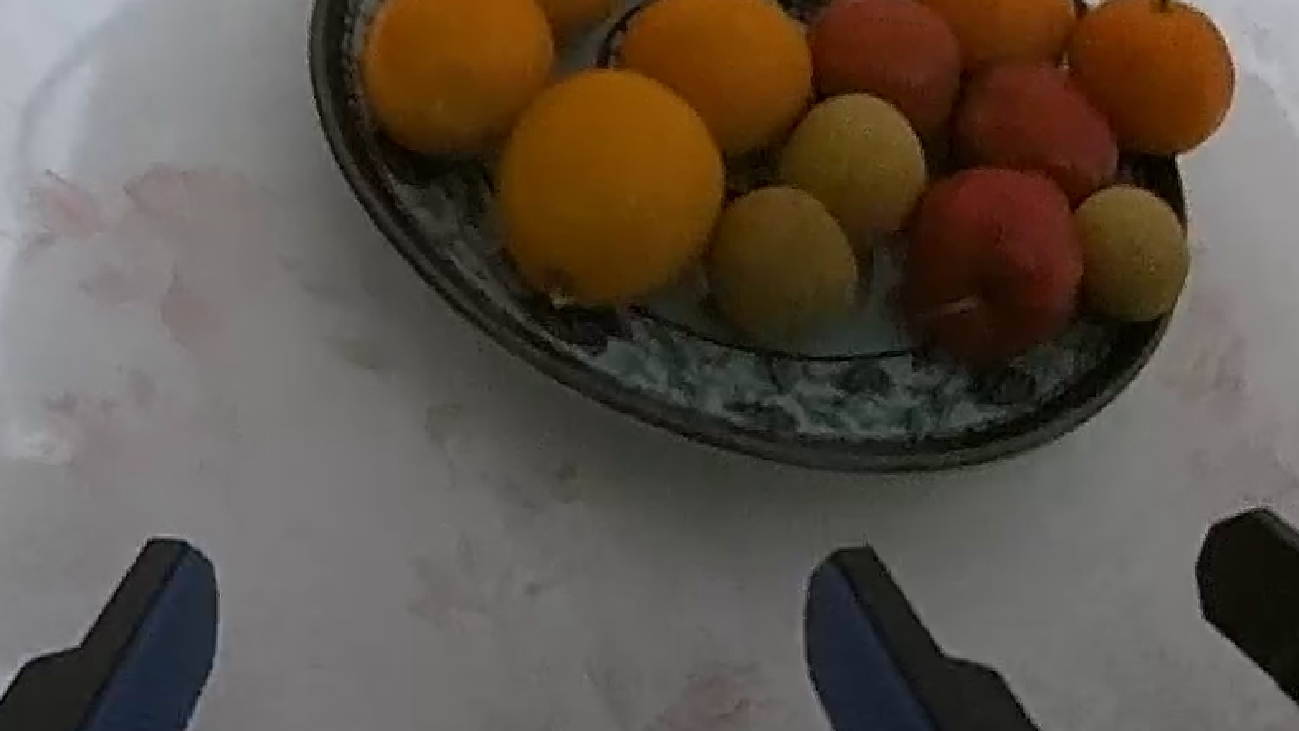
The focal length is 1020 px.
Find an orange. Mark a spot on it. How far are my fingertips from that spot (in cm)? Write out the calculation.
Where the fingertips would meet: at (501, 558), depth: about 13.1 cm
Orange: at (607, 189), depth: about 14.0 cm
Ahead = object depth - fingertip depth = 14.0 - 13.1 = 0.9 cm
Right of the fingertips: about 1.5 cm
Down from the fingertips: about -4.9 cm
Distance = sqrt(ahead^2 + right^2 + down^2) = sqrt(0.9^2 + 1.5^2 + (-4.9)^2) = 5.2 cm
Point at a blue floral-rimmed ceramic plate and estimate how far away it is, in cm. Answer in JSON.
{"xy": [863, 399], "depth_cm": 15.0}
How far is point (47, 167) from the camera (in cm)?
17.5
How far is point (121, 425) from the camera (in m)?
0.147
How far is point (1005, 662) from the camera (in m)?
0.134
